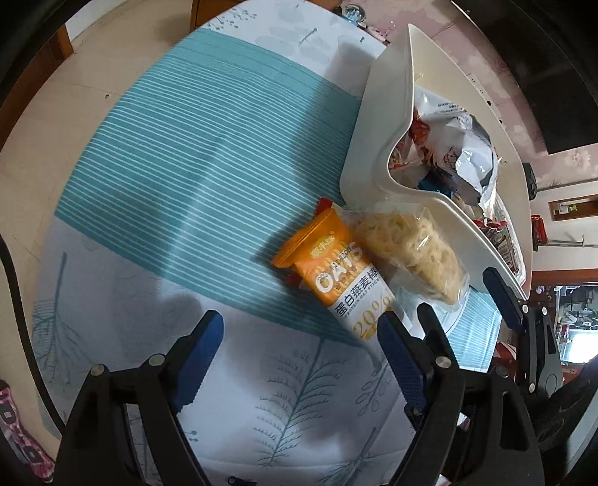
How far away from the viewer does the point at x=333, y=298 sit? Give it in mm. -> approximately 135 millimeters
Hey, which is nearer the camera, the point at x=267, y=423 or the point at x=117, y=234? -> the point at x=117, y=234
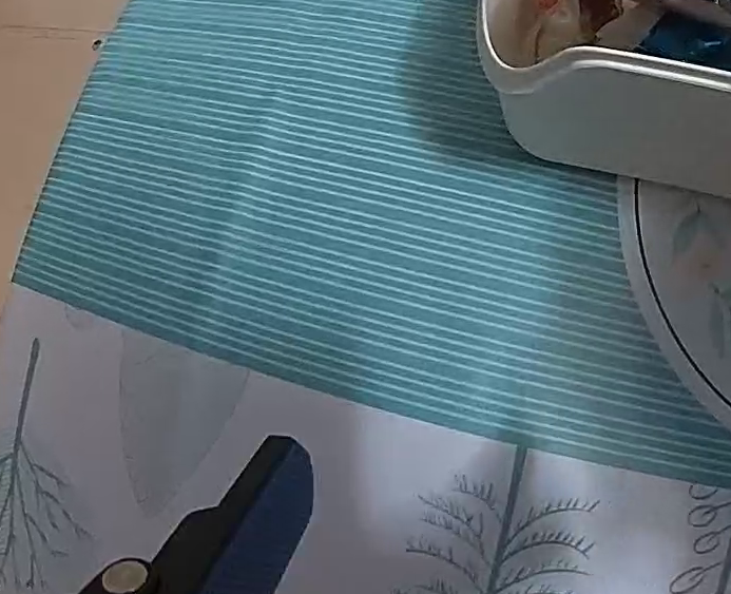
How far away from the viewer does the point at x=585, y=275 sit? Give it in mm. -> approximately 218 millimeters
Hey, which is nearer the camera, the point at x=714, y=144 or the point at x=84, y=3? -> the point at x=714, y=144
